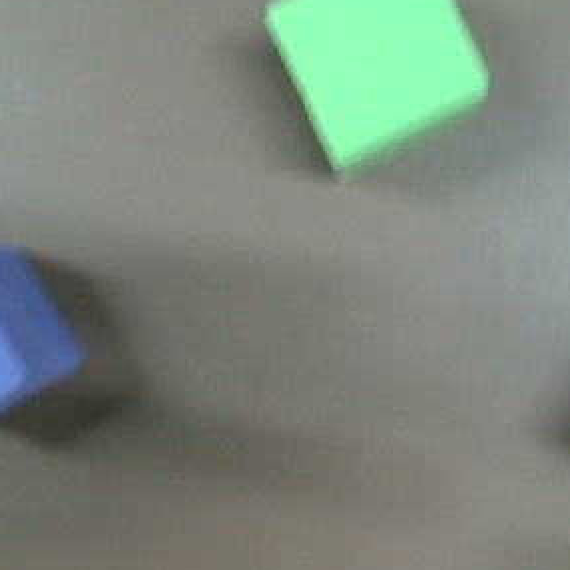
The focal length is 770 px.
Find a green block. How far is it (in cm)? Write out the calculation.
Position in the image: (381, 58)
Endpoints: (297, 87), (459, 14)
Size in the image = √((459 − 297)² + (87 − 14)²) = 178 px
Physical size ≈ 6.0 cm
Distance = focal length × physical size ÷ size in the image = 770 × 6.0 ÷ 178 = 26.0 cm
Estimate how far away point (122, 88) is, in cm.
32.9
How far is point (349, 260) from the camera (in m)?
0.33
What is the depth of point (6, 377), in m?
0.29
